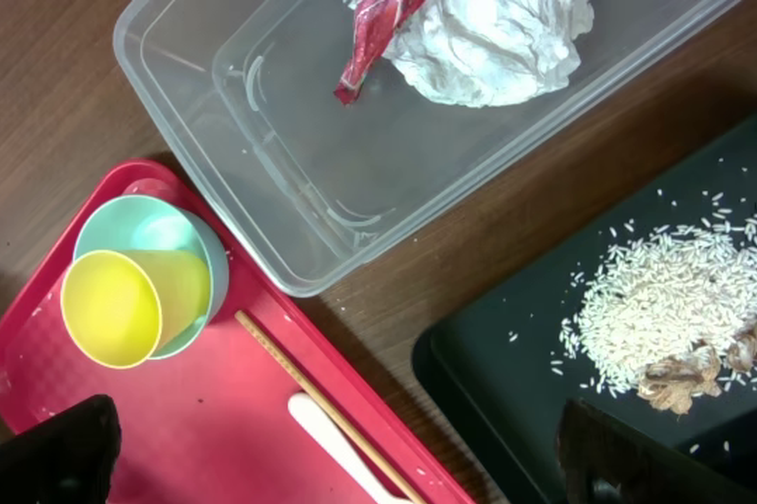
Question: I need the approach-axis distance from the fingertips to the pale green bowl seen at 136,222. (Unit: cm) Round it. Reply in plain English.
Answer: Along the gripper's pointing direction, the pale green bowl seen at 136,222 lies ahead of the fingertips by 25 centimeters.

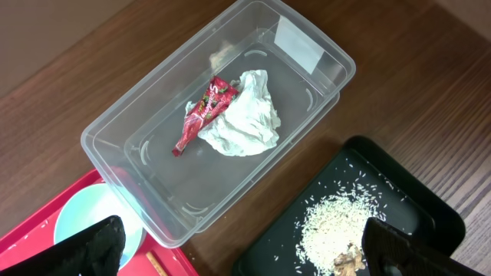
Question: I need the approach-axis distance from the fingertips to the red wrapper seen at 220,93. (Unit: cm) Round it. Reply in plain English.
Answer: Along the gripper's pointing direction, the red wrapper seen at 220,93 lies ahead of the fingertips by 30 centimeters.

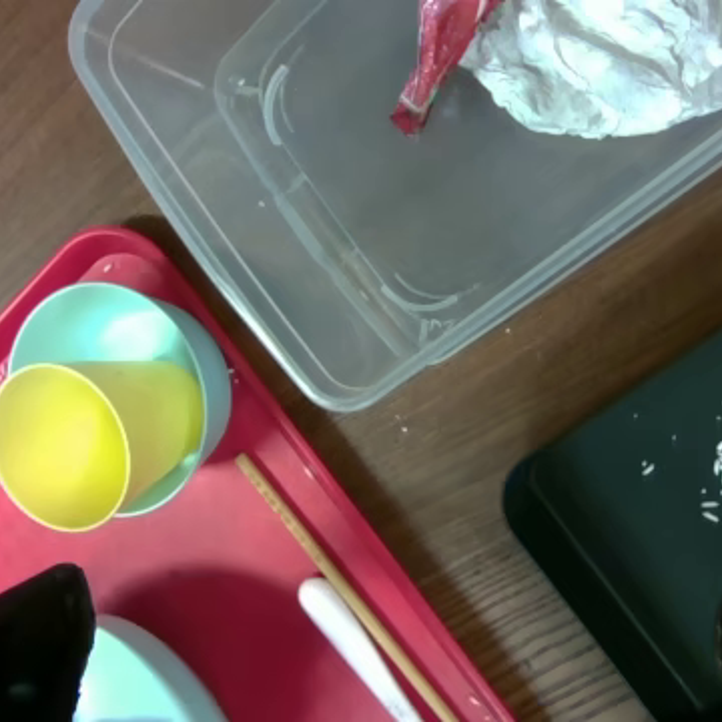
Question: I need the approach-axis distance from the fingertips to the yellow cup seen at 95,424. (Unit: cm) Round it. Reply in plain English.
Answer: Along the gripper's pointing direction, the yellow cup seen at 95,424 lies ahead of the fingertips by 19 centimeters.

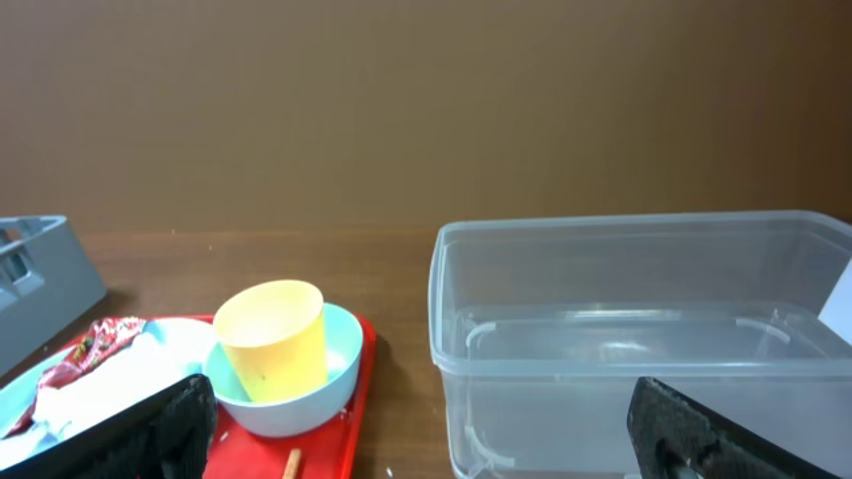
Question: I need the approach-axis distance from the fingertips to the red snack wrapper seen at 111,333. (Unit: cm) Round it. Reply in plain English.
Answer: Along the gripper's pointing direction, the red snack wrapper seen at 111,333 lies ahead of the fingertips by 25 centimeters.

